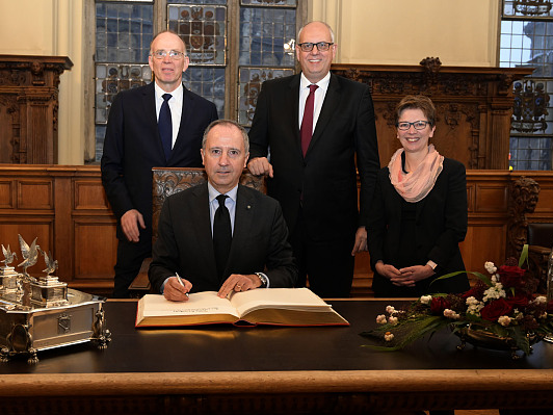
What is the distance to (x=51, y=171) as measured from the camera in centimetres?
536

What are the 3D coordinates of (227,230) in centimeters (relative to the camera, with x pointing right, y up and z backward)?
(-20, -9, -266)

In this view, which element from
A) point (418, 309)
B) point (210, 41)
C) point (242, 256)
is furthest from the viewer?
point (210, 41)

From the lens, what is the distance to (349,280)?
3270mm

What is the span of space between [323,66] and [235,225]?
1.11 metres

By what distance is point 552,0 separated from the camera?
352 inches

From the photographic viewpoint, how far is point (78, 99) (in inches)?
319

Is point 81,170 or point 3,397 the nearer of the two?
point 3,397

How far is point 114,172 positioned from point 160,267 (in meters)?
1.11

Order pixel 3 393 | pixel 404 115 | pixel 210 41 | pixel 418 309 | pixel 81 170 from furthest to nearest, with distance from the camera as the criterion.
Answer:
1. pixel 210 41
2. pixel 81 170
3. pixel 404 115
4. pixel 418 309
5. pixel 3 393

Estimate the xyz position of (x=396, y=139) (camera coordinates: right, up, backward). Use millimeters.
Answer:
(1490, 839, -8073)

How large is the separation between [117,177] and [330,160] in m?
1.12

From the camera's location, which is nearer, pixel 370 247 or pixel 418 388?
pixel 418 388

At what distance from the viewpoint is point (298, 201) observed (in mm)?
3236

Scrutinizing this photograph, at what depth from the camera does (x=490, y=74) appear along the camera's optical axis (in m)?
8.07

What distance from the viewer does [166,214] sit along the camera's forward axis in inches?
104

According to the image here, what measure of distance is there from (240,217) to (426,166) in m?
1.01

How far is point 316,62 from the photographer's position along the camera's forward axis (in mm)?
3275

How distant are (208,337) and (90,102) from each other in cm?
711

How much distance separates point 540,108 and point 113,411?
28.5 feet

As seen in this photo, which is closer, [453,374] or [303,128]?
[453,374]

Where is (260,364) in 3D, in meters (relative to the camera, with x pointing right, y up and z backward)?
(-0.04, -0.35, -1.47)

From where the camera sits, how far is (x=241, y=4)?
8.49 m
